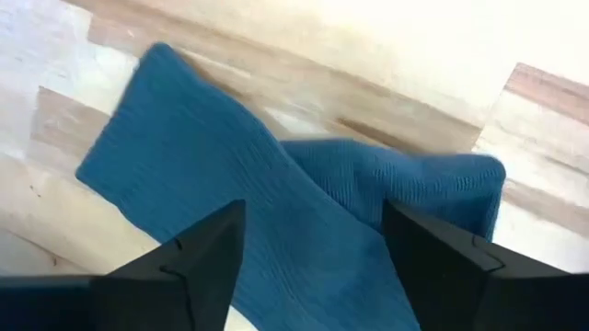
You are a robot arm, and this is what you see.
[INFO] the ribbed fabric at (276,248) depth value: 5.3 inches
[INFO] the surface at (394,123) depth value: 4.9 inches
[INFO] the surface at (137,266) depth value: 2.4 inches
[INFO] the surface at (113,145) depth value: 5.8 inches
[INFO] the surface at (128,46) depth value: 5.5 inches
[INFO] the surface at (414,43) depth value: 4.6 inches
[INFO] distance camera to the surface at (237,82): 5.2 inches
